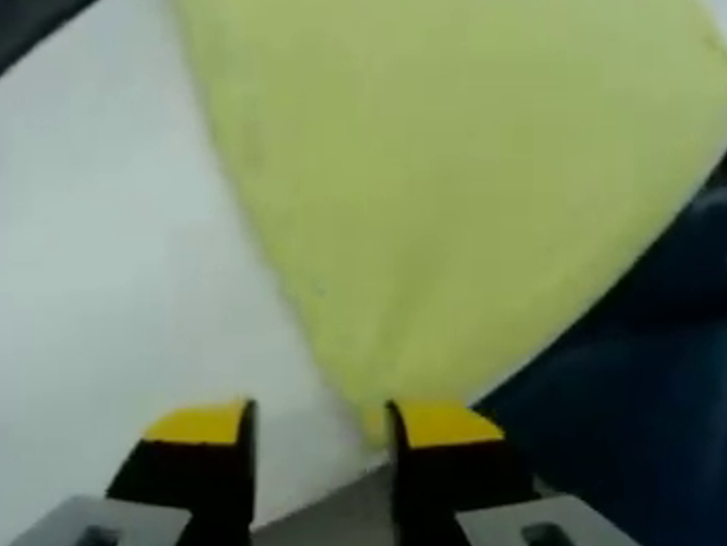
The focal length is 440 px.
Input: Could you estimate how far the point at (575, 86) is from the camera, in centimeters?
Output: 18.8 centimeters
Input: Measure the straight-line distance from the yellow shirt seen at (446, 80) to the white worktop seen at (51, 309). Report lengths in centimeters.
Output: 18.5 centimeters
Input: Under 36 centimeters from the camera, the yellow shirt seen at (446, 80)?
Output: yes
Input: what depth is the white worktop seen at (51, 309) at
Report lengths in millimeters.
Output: 137 millimeters
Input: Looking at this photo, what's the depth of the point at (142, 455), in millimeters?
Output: 79 millimeters
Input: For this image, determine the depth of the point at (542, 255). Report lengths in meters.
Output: 0.174 meters
